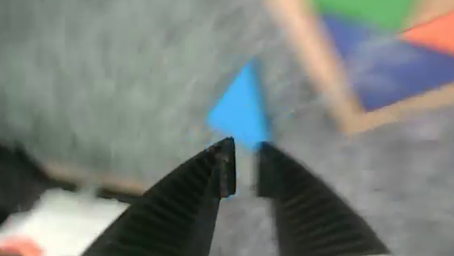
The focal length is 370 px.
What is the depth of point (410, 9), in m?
0.128
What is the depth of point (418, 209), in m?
0.188
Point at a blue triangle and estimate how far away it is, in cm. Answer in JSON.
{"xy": [389, 69], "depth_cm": 14.0}
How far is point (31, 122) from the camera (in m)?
0.174
